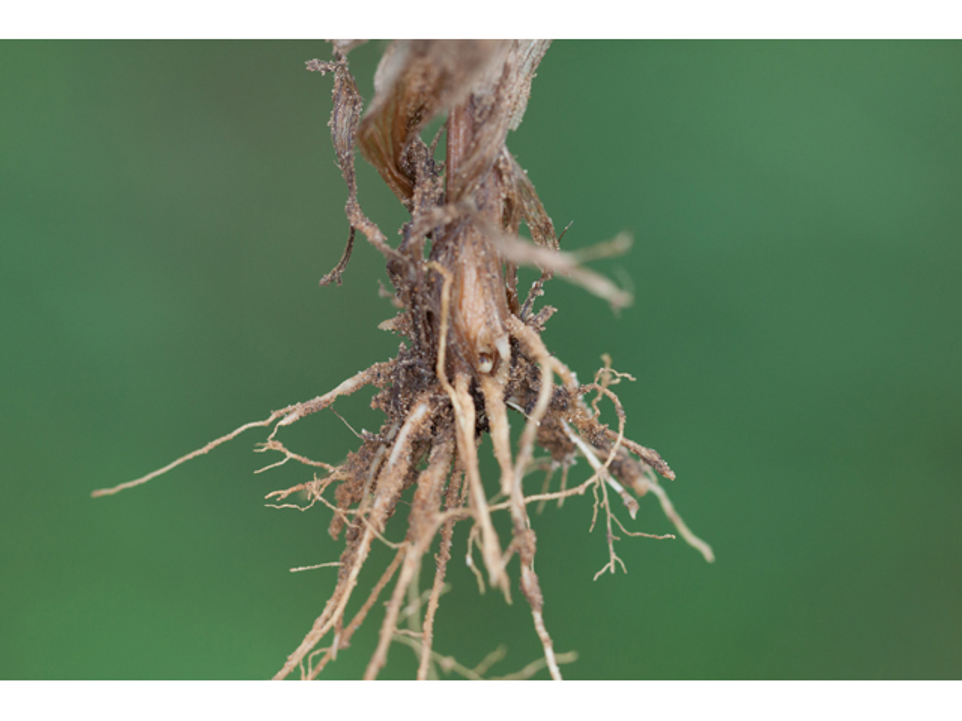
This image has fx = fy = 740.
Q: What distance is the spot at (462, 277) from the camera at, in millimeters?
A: 70
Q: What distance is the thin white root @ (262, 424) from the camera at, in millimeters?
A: 80
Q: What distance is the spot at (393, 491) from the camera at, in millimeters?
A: 73
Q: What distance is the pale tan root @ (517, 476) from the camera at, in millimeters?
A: 67
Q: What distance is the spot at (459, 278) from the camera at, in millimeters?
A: 70
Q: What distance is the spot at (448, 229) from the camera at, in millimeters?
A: 70
